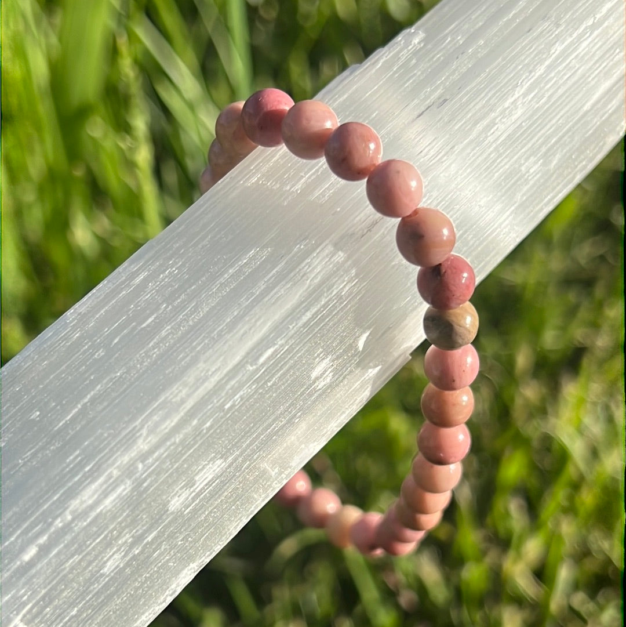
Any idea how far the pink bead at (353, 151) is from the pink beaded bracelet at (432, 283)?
1.9 cm.
